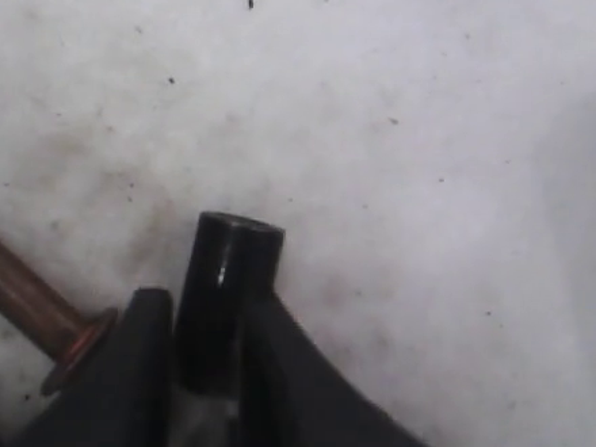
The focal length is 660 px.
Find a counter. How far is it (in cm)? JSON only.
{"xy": [423, 60], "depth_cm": 14.7}
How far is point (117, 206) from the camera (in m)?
0.137
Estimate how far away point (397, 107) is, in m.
0.146
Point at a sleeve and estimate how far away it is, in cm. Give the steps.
Location: (229, 278)
Edge pixels: (203, 394), (244, 218)
Apparent size = √((244 - 203)² + (394 - 218)²) = 181 px
Physical size ≈ 3.4 cm
Distance = focal length · physical size / apparent size = 660 · 3.4 / 181 = 12.4 cm
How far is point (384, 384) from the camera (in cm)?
14.5
